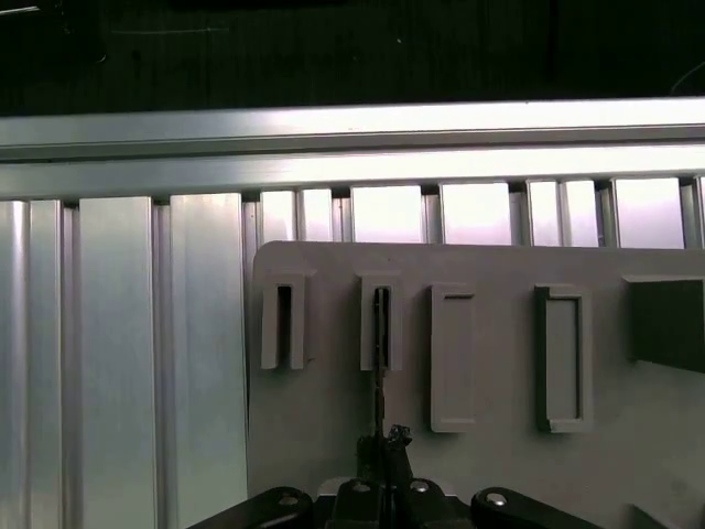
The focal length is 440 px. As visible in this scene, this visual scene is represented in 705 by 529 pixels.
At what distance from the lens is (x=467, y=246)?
7.32 inches

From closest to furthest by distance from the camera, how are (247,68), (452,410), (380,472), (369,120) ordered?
(380,472)
(452,410)
(369,120)
(247,68)

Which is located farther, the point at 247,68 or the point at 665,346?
the point at 247,68

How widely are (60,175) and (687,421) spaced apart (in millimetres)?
292

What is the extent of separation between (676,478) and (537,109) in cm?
17.1

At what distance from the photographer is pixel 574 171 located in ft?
0.643

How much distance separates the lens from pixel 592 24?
1039mm

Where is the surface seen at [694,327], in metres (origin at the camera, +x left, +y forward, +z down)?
(-0.119, 0.150, 0.020)

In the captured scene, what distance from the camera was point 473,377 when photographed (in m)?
0.177

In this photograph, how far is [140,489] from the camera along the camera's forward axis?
18.3 cm

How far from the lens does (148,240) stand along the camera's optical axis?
188mm

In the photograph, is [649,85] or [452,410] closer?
[452,410]

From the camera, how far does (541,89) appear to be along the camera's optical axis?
1027 millimetres

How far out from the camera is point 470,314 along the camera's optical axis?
179 millimetres

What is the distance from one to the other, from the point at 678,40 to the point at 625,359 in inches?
48.60

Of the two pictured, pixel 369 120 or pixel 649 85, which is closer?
pixel 369 120

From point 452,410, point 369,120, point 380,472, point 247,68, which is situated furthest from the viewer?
point 247,68

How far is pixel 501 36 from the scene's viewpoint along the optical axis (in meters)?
1.033

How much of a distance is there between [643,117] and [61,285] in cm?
27.1

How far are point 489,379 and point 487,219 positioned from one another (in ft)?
0.227

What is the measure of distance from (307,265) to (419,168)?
0.066 meters

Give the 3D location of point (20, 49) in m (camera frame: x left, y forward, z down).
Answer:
(0.759, 0.992, -0.508)

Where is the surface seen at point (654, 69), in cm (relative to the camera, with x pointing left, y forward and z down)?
(-73.0, 103.7, -48.2)
